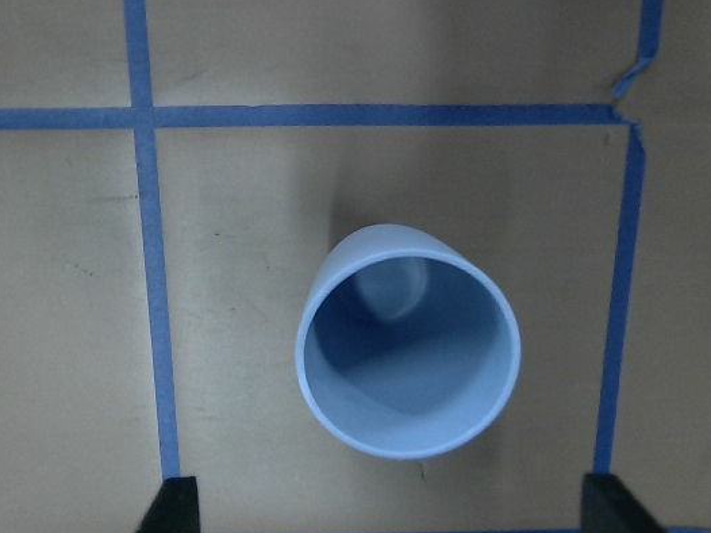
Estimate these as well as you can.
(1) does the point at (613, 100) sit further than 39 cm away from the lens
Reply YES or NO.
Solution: NO
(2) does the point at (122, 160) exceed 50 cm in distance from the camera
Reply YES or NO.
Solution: NO
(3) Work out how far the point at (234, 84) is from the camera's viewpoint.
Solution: About 29.2 cm
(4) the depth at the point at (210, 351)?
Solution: About 32.9 cm
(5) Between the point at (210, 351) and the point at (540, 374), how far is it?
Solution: About 17.7 cm
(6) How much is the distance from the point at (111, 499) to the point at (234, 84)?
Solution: About 23.8 cm
